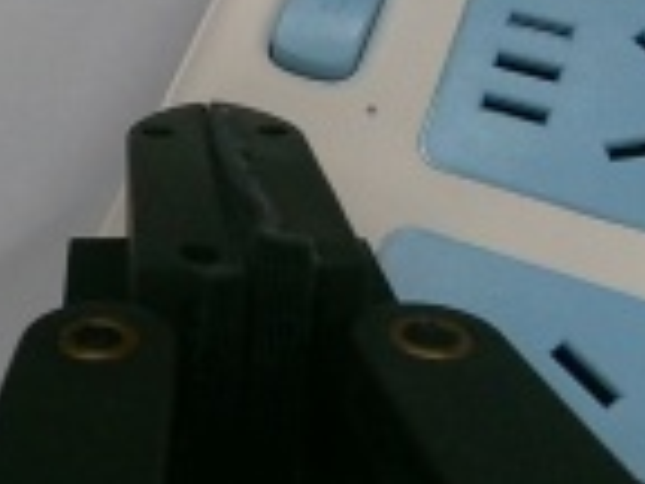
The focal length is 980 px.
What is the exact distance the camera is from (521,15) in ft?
0.421

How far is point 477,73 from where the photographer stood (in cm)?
12.4

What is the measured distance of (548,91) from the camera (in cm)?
12.4

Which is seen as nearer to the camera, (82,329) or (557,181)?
(82,329)

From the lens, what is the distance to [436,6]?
0.129 meters

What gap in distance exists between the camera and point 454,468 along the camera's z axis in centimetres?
6.4

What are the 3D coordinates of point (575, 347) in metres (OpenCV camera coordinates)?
(0.026, 0.011, 0.110)

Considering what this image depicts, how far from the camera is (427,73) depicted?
12.4 cm

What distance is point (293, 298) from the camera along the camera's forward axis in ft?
0.262

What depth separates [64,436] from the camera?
62 mm

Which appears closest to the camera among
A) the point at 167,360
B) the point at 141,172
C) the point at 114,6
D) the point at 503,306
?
the point at 167,360

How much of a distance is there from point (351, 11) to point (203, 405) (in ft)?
0.212

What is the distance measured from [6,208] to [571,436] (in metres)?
0.103

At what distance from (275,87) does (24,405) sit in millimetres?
68

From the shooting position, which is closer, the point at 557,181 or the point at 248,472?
the point at 248,472

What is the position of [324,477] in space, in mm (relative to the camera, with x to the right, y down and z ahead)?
(0, 19, 83)

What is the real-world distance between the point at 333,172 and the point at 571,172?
27 millimetres

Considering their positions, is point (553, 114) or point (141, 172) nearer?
point (141, 172)

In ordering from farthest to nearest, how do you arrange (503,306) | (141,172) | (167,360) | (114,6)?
1. (114,6)
2. (503,306)
3. (141,172)
4. (167,360)

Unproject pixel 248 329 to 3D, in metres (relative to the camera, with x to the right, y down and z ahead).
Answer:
(-0.006, 0.007, 0.080)

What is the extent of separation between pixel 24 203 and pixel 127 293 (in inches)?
2.81

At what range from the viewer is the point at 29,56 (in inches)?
6.22

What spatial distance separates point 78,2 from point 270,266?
10.2cm
